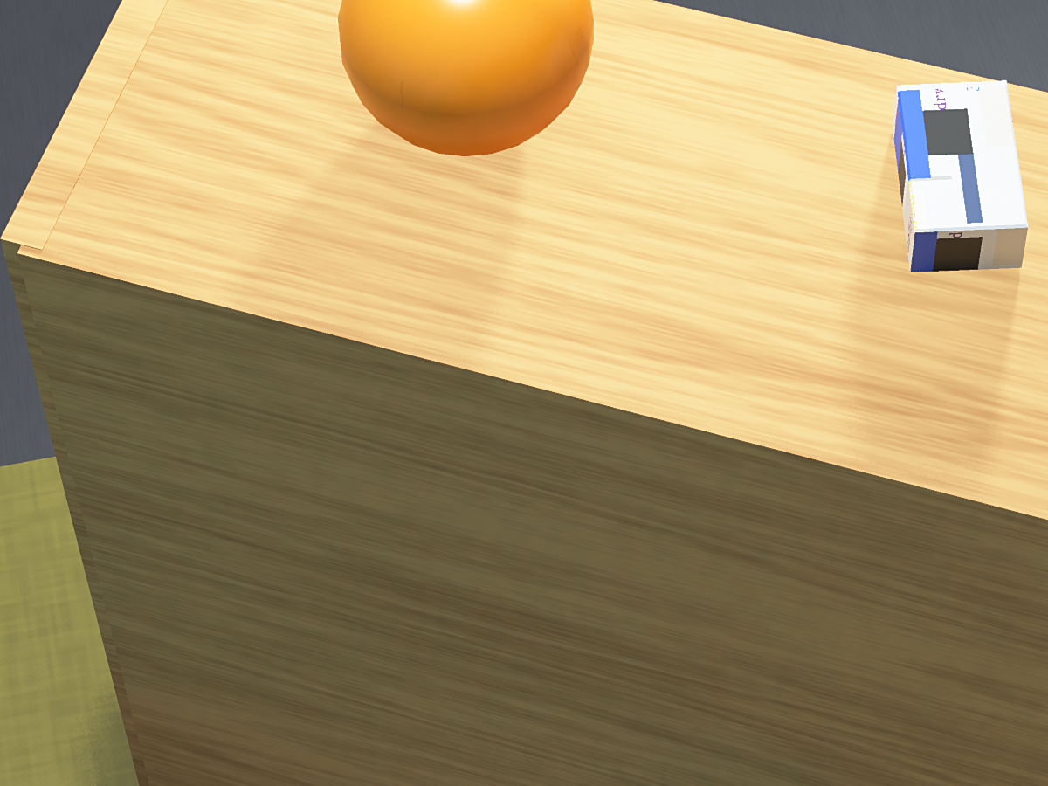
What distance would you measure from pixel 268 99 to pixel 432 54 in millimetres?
94

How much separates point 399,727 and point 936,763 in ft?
0.739

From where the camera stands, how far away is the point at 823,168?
1.143m

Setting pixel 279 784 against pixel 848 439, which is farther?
pixel 279 784

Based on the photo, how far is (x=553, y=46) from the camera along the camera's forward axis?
110.0 centimetres

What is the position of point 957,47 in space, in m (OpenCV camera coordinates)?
(0.341, -0.271, 2.685)

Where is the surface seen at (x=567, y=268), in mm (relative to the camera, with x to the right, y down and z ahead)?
(14, -41, 1122)

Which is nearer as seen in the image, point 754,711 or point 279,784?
point 754,711

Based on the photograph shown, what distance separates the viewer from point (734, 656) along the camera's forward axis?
3.923ft

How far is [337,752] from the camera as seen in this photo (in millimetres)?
1360

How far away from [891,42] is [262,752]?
1.429m

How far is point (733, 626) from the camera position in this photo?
1179 millimetres

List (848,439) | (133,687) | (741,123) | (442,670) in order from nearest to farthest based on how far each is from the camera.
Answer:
(848,439) < (741,123) < (442,670) < (133,687)

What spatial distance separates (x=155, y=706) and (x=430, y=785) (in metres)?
0.118

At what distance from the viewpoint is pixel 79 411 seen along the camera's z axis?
1204mm

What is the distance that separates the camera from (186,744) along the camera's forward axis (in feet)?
4.593

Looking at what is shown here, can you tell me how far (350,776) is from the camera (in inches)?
54.12
